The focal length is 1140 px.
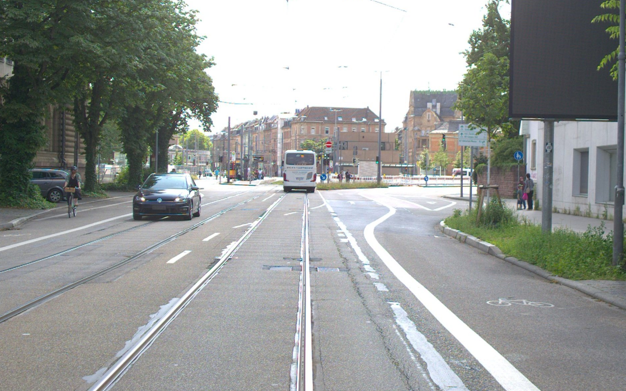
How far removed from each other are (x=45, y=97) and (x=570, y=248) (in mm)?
28076

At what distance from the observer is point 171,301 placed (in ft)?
43.9

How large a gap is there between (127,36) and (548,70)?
22.1m

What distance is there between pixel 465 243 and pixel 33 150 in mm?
22105

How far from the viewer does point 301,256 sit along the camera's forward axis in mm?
20957

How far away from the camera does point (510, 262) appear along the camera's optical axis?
2163cm

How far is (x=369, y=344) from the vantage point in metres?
10.5

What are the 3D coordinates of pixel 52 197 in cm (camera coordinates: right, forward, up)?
(-1023, 4464, -9)

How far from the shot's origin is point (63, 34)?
42564 millimetres

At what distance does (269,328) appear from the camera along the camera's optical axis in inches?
438

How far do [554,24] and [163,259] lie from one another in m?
10.4

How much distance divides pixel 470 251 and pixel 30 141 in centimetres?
2423

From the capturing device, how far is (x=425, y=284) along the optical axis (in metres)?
16.5

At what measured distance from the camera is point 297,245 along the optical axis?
2376 cm

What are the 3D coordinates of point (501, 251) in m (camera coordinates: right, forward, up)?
(4.00, 24.20, -1.19)

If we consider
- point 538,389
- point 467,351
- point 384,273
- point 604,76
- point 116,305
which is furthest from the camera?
point 604,76

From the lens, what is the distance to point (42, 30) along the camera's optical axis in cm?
4048

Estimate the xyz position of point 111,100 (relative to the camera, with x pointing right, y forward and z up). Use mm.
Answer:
(-10489, 59103, 4887)

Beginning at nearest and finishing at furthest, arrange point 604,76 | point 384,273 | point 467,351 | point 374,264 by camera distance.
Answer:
point 467,351, point 384,273, point 374,264, point 604,76

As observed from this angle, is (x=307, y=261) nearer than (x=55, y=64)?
Yes

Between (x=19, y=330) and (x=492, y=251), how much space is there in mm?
15627

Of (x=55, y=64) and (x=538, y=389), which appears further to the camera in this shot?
(x=55, y=64)

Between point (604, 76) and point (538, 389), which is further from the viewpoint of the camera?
point (604, 76)
